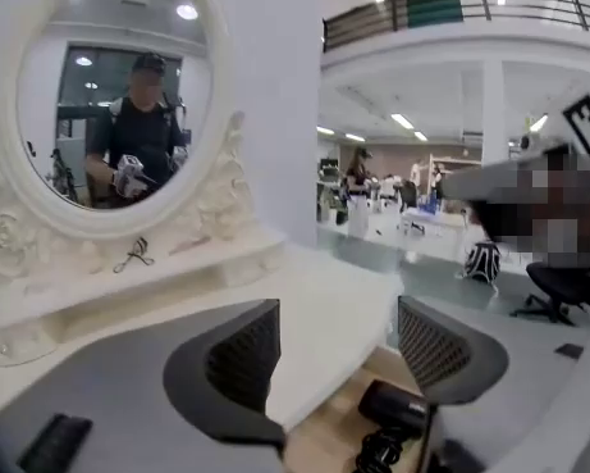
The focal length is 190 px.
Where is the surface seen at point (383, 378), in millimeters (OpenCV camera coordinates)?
(169, 313, 347)

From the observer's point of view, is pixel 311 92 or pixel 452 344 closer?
pixel 452 344

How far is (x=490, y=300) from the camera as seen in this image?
1.153 meters

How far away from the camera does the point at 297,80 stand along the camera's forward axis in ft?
1.891

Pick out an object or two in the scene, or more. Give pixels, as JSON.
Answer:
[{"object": "office chair", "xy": [565, 289]}, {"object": "drawer", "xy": [319, 450]}, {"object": "hair dryer", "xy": [392, 409]}]

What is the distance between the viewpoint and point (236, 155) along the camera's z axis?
1.624ft

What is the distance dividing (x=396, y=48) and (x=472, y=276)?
2905 millimetres

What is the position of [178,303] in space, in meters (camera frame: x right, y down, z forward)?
(-0.257, 0.150, 0.409)

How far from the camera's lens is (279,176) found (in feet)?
2.150

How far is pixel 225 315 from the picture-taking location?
96mm

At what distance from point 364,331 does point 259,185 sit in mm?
498

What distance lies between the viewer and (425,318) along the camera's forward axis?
0.077m

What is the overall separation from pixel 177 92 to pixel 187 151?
150 millimetres

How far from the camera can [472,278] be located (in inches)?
57.84

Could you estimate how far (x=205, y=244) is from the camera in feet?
1.580

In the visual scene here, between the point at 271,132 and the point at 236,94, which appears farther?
the point at 271,132

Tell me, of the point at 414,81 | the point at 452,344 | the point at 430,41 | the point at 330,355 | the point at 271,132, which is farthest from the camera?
the point at 414,81

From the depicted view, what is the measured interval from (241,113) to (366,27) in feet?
10.782
